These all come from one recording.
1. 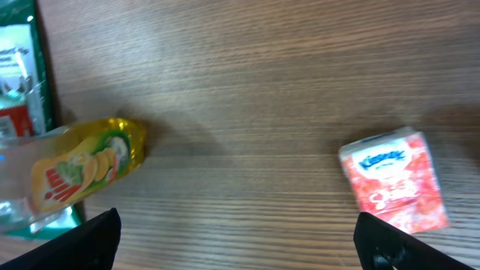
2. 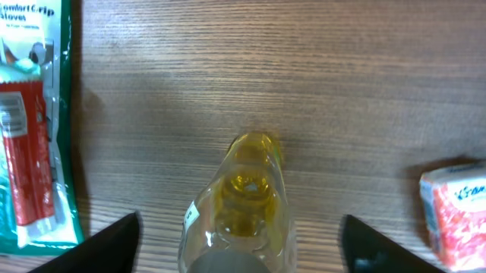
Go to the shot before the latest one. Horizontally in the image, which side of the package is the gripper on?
left
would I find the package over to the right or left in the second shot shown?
right
